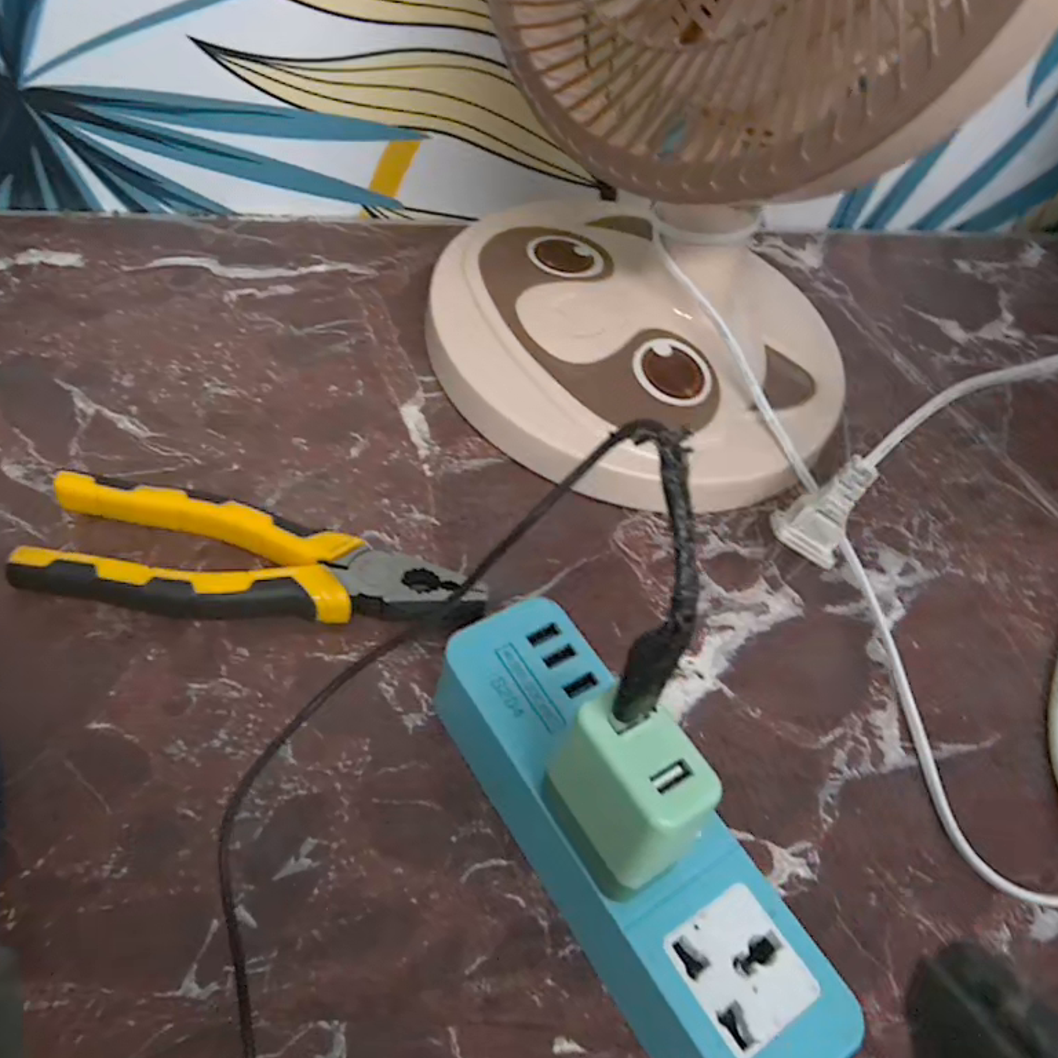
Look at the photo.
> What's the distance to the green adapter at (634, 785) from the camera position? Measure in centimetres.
24.5
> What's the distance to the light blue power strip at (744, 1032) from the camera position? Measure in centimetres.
25.4
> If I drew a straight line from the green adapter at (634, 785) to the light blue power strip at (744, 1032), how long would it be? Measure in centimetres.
7.4
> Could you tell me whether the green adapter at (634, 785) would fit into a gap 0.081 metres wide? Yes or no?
yes
